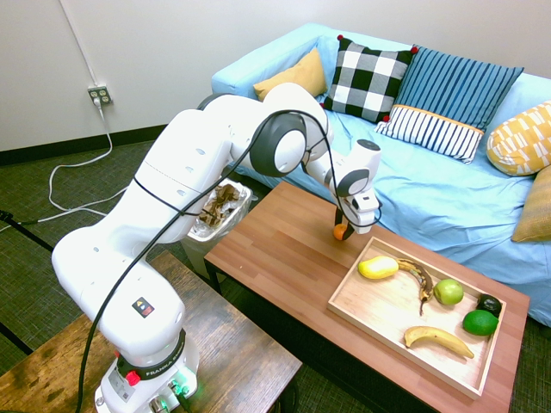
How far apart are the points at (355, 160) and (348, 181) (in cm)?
6.5
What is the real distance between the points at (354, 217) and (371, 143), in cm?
22.9
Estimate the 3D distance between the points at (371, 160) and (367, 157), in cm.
1.8
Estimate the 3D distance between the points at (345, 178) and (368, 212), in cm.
17.0
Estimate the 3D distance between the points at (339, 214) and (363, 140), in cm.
29.2
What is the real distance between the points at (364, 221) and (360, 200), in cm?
6.3
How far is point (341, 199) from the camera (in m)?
1.100
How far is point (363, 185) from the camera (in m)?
0.922
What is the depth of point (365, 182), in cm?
92.0
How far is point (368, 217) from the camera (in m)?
1.000
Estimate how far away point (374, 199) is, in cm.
100.0
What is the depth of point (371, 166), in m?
0.932
